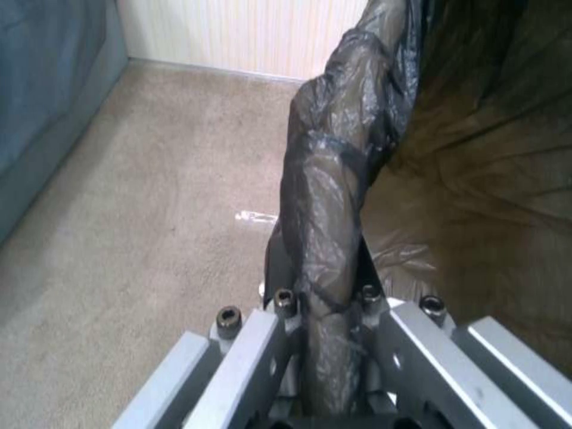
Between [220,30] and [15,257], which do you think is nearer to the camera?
[15,257]

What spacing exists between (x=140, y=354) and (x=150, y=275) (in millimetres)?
109

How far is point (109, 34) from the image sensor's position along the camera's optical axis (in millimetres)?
709

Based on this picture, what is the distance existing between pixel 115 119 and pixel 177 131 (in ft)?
0.489

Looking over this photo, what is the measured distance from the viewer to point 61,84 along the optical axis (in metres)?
0.512

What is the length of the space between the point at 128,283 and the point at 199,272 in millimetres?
118

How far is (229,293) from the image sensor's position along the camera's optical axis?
1.709ft

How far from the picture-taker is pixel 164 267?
0.530m

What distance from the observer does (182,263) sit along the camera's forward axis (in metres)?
0.540

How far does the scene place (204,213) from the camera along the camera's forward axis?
605mm

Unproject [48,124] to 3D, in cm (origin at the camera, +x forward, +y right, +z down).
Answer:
(49.2, -40.2, -12.1)

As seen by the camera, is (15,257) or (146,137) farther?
(146,137)

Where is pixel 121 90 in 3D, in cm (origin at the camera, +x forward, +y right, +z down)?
(75.3, -42.5, -24.9)

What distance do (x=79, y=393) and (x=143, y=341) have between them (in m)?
0.093

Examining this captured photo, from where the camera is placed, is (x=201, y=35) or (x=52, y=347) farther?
(x=201, y=35)

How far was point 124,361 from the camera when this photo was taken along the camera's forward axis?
17.33 inches

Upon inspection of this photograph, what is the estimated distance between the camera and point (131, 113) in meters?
0.717
